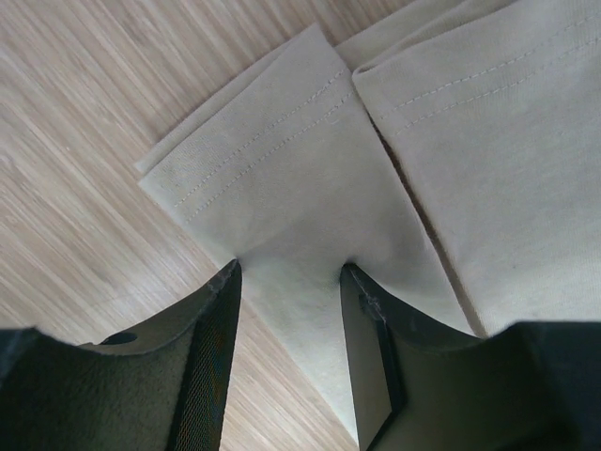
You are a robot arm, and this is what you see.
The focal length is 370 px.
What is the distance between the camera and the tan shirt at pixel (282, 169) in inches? Approximately 5.4 in
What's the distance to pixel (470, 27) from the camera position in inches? Approximately 4.2 in
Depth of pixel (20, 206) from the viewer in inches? Approximately 6.8 in
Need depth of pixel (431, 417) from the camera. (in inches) Approximately 2.4 in
